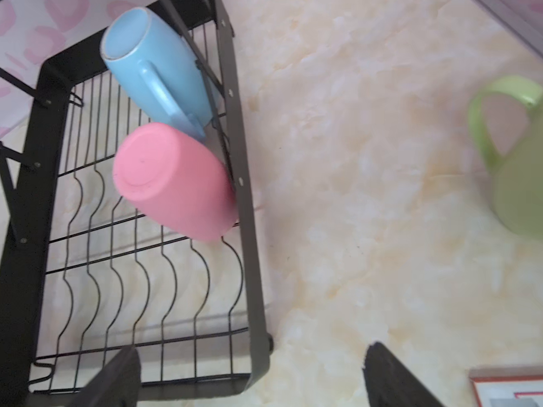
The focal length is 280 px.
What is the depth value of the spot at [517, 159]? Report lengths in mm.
Close to 190 millimetres.
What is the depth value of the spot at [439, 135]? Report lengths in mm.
Close to 275 millimetres.
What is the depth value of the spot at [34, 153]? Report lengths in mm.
Close to 344 millimetres.
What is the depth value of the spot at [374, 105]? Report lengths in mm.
Close to 300 millimetres.
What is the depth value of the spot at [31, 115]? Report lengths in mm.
Close to 351 millimetres.
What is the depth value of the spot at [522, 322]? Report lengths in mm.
Close to 222 millimetres.
